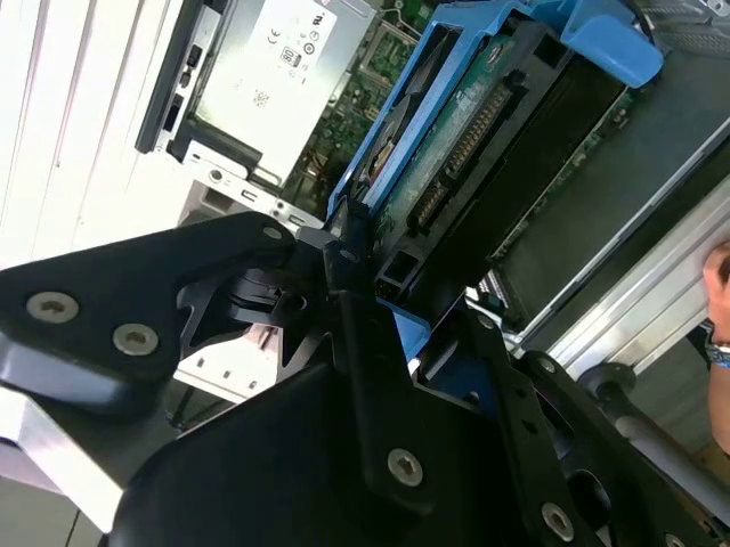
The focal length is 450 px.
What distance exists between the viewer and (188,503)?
0.183 feet

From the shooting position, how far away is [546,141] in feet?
0.359

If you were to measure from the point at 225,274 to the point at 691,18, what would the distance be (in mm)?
396

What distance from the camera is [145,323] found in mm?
75

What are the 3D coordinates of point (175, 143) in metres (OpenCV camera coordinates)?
(-0.130, -0.088, 0.310)

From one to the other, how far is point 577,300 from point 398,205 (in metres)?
0.282

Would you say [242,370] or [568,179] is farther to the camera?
[242,370]

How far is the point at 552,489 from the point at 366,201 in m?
0.113

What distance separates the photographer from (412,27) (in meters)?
0.403

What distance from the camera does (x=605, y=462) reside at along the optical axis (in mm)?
98

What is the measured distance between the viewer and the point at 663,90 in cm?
39.6

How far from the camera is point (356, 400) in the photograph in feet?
0.245

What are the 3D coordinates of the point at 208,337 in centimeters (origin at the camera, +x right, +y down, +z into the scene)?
(-3.6, 1.6, 10.4)

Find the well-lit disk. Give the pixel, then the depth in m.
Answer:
(491, 127), 0.112 m

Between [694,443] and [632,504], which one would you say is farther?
[694,443]

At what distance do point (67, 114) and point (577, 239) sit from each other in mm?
519

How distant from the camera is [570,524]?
0.237 feet

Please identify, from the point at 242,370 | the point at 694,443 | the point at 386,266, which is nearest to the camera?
the point at 386,266
